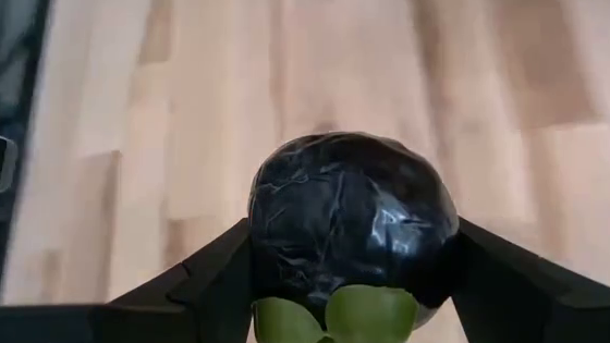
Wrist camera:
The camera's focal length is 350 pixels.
From the camera's point of view, which is nearer: the spot at x=87, y=26 or the spot at x=402, y=16?
the spot at x=402, y=16

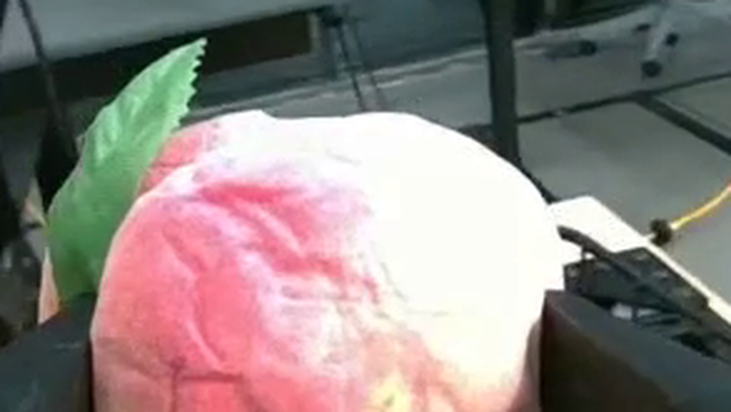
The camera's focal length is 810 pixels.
From the camera's point of view, which is nearer: the spot at x=365, y=156 or the spot at x=699, y=168?
the spot at x=365, y=156

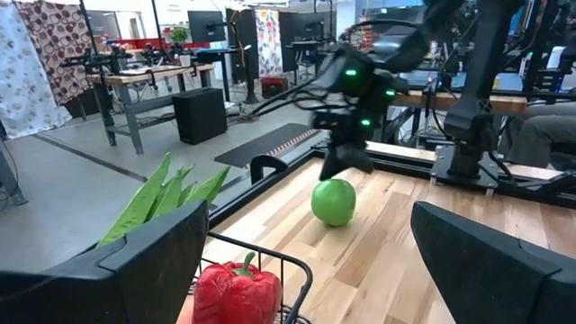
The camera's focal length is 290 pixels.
From the camera's point of view, which is nearer: the spot at x=161, y=56 or the spot at x=202, y=291?
the spot at x=202, y=291

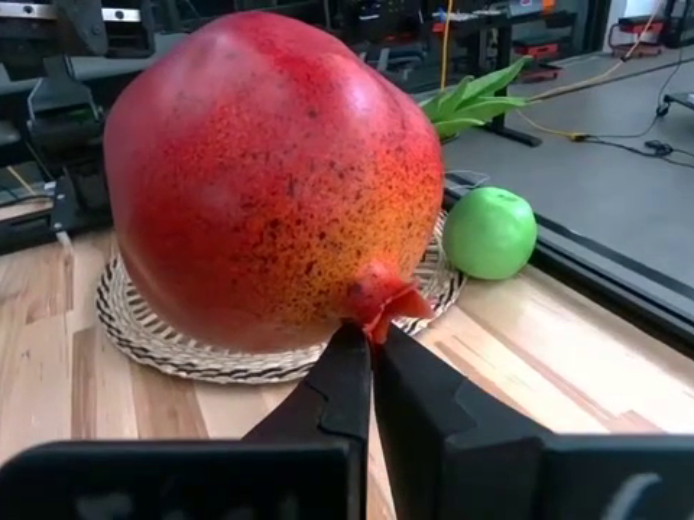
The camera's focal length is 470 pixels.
From the camera's point of view, which is nearer: the spot at x=153, y=161 or the spot at x=544, y=218?
the spot at x=153, y=161

